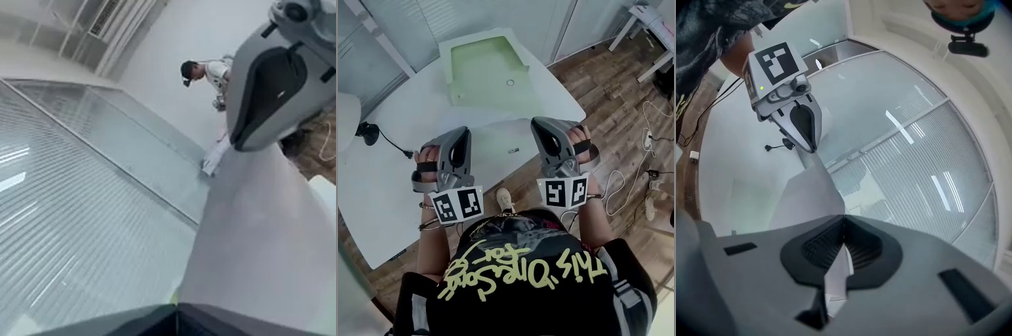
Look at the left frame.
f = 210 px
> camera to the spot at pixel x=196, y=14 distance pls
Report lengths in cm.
The camera is separated from the spot at pixel x=196, y=14 by 264.6 cm.
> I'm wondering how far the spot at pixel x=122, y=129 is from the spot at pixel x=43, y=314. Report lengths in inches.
The distance separating the spot at pixel x=43, y=314 and the spot at pixel x=122, y=129 is roughly 55.2 in.
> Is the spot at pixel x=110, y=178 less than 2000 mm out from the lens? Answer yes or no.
yes
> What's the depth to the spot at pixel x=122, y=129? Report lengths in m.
Looking through the camera, the spot at pixel x=122, y=129 is about 1.612 m away.
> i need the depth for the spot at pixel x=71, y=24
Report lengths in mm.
The z-distance from the camera to the spot at pixel x=71, y=24 is 2202 mm.
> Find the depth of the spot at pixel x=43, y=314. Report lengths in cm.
In this image, the depth of the spot at pixel x=43, y=314 is roughly 34.6 cm.
